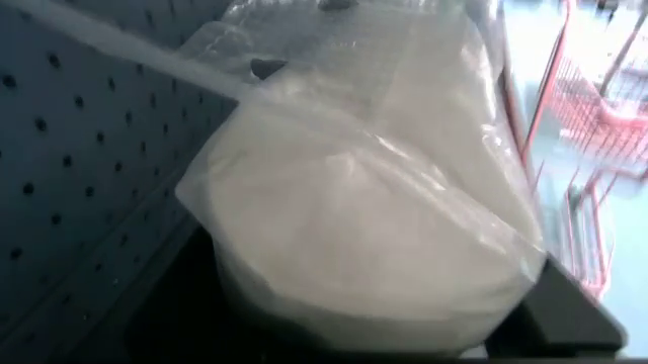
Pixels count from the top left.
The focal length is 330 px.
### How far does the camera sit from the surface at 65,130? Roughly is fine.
I'd estimate 21 centimetres.

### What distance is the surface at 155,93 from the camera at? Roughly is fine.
Its depth is about 27 centimetres.

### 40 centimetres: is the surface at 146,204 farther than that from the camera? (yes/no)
no

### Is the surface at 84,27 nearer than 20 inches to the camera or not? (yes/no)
yes

